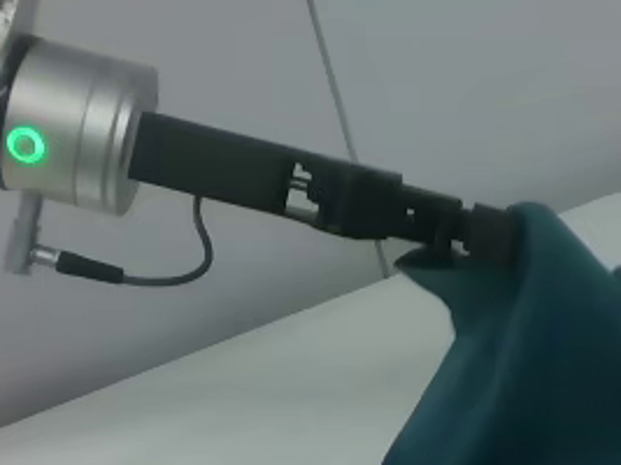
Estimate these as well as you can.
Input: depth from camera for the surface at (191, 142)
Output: ~478 mm
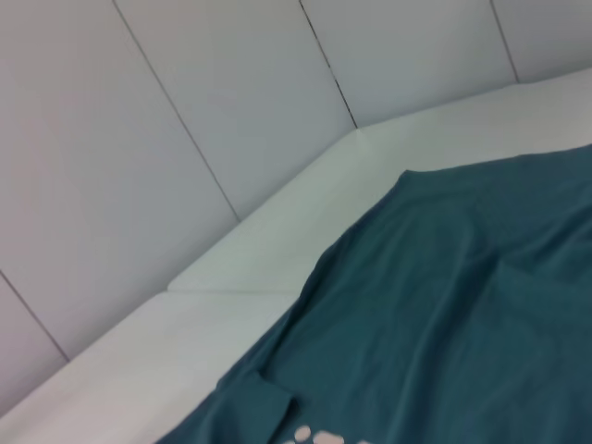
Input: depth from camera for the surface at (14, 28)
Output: ~824 mm
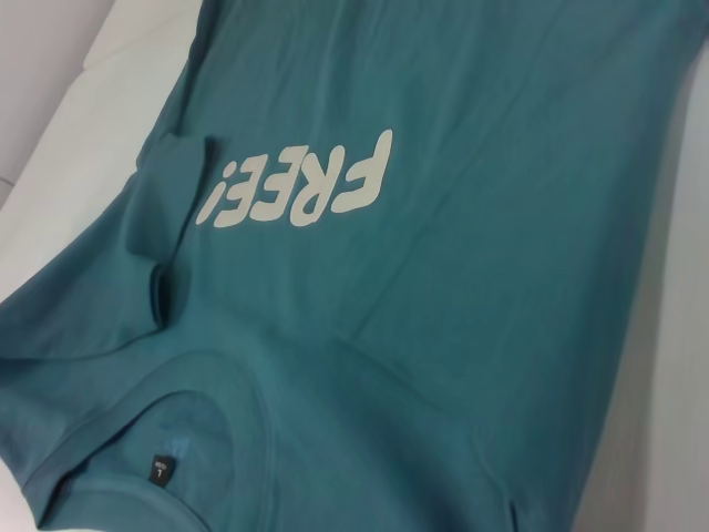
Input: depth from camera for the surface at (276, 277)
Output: ~373 mm
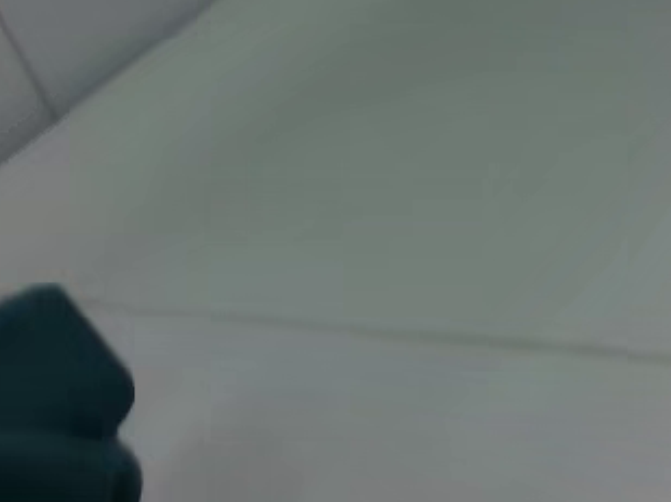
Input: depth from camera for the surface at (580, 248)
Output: ~575 mm
